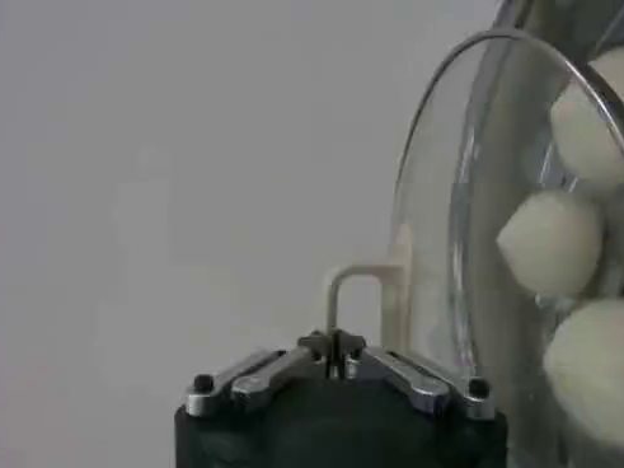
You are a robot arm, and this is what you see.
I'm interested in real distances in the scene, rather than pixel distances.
the spot at pixel [89, 276] to the spot at pixel [134, 154] straight line = 173 millimetres
lens-to-spot at pixel [67, 157] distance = 542 millimetres
depth of the spot at pixel [278, 34] = 536 millimetres
the spot at pixel [406, 43] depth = 543 millimetres
